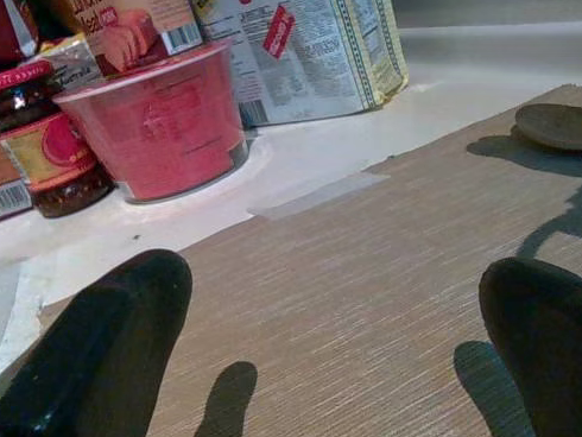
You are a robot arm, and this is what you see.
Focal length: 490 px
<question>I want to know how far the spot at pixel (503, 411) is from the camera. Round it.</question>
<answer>The depth of the spot at pixel (503, 411) is 12 cm.</answer>
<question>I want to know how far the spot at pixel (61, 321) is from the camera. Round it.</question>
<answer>The depth of the spot at pixel (61, 321) is 7 cm.</answer>
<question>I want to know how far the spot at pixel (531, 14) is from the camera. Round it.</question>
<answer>The depth of the spot at pixel (531, 14) is 34 cm.</answer>
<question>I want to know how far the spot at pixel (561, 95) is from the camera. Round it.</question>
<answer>The depth of the spot at pixel (561, 95) is 29 cm.</answer>
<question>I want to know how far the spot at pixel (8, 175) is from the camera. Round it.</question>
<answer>The depth of the spot at pixel (8, 175) is 40 cm.</answer>
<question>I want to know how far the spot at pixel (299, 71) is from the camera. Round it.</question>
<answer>The depth of the spot at pixel (299, 71) is 39 cm.</answer>
